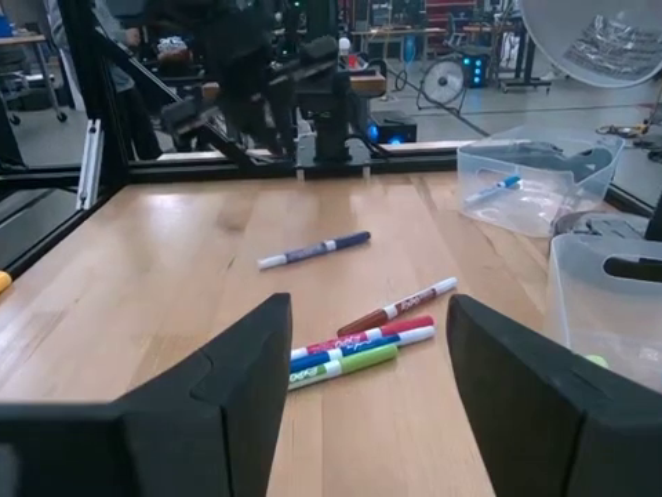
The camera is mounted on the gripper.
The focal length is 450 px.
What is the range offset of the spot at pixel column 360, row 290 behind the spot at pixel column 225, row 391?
Roughly 37.4cm.
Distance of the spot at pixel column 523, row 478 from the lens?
Roughly 7.3cm.
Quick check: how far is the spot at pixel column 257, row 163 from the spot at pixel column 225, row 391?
Roughly 72.3cm.
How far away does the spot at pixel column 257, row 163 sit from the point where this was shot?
Roughly 75.7cm.
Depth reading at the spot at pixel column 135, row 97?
Roughly 74.6cm.
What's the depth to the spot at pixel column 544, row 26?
Roughly 38.0cm.
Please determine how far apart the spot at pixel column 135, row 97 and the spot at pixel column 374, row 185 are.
Roughly 42.8cm.
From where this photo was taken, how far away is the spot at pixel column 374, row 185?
Roughly 71.1cm.
